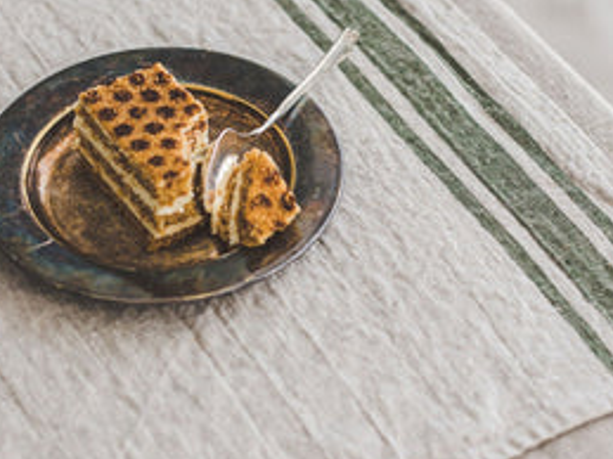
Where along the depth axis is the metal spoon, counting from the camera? roughly 1.182 metres
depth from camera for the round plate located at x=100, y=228 roughly 1.139 metres
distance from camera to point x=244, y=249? roughly 1.125 metres
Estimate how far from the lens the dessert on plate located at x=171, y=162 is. roughly 1.111 metres
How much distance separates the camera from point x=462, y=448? roughly 1.061 metres
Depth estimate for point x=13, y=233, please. roughly 1.123 metres
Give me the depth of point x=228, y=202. roughly 1.126 metres
